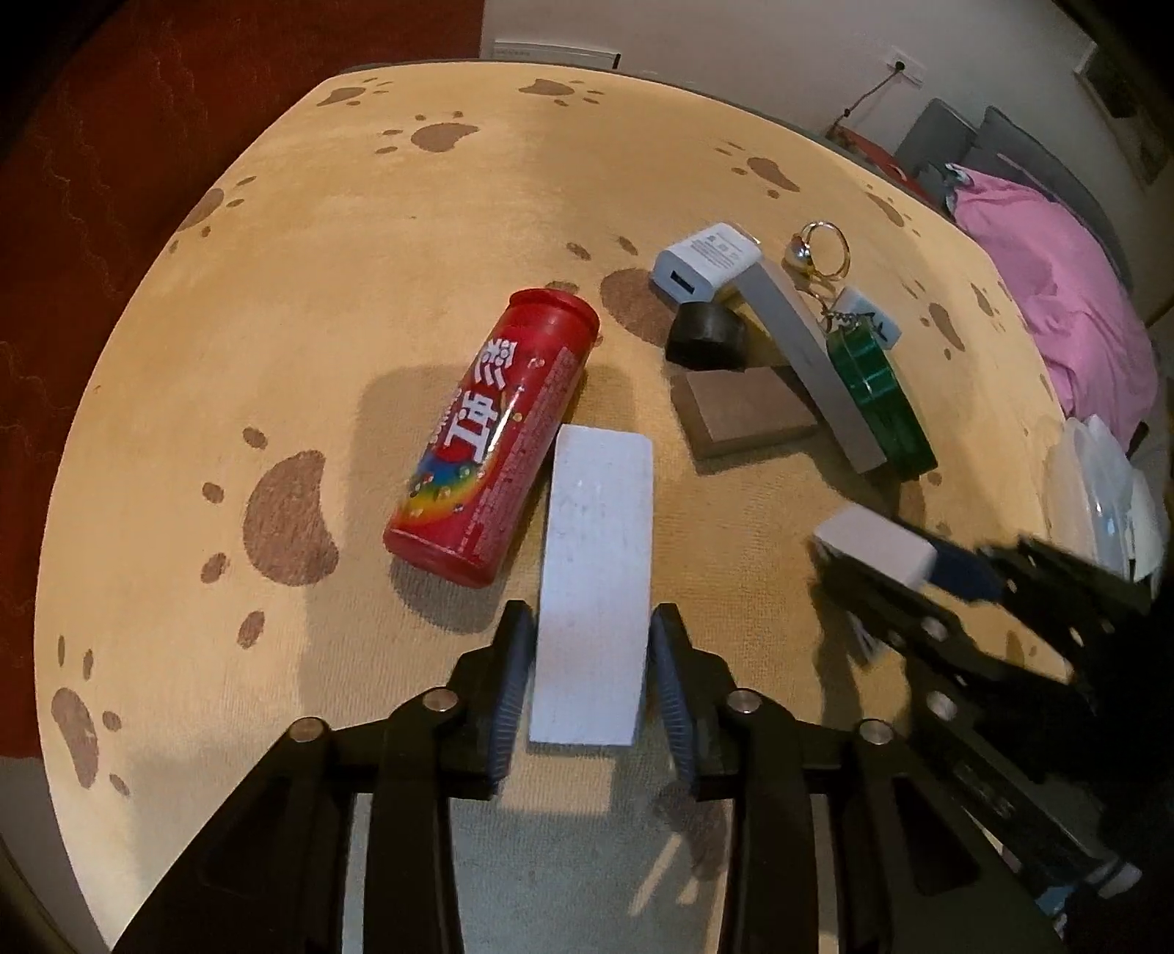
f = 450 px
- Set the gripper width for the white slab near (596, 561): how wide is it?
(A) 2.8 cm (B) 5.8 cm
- (A) 2.8 cm
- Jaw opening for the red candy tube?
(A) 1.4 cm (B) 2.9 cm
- (B) 2.9 cm
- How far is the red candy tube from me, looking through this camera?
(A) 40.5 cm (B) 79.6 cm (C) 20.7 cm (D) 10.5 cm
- (D) 10.5 cm
